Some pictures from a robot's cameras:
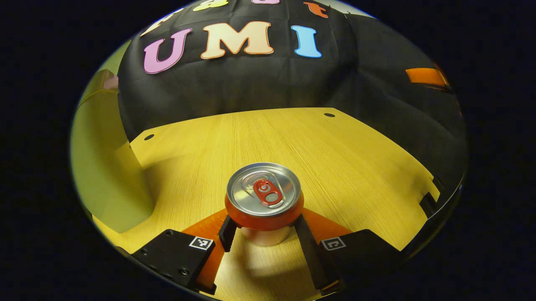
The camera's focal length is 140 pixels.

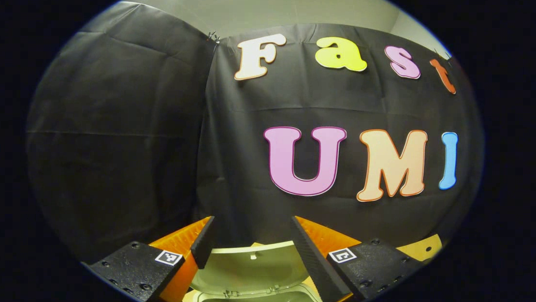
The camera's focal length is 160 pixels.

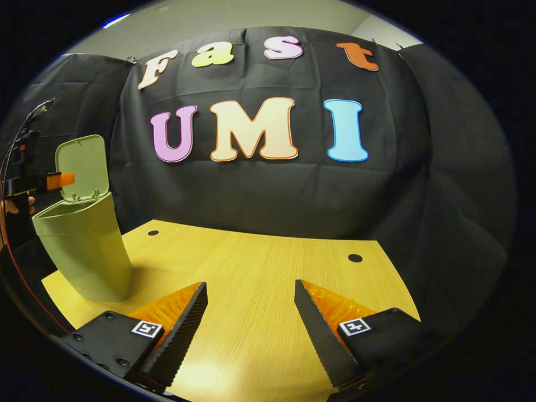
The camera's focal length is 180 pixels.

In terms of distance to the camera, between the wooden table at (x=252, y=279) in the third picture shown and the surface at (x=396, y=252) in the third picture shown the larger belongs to the surface at (x=396, y=252) in the third picture shown.
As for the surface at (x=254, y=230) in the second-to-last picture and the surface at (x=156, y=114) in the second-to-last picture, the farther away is the surface at (x=254, y=230) in the second-to-last picture.
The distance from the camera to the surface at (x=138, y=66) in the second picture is 29.3cm.
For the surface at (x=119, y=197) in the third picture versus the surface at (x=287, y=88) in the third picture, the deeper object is the surface at (x=119, y=197) in the third picture.
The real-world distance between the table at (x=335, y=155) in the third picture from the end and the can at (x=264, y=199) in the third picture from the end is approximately 24.7cm.
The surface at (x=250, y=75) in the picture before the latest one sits 61.6cm from the camera.
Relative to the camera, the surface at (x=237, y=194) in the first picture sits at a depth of 9.0cm.
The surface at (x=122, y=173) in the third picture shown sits 84.1cm from the camera.
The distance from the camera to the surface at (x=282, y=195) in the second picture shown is 56.6cm.
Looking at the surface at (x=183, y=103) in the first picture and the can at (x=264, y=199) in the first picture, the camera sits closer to the can at (x=264, y=199) in the first picture.
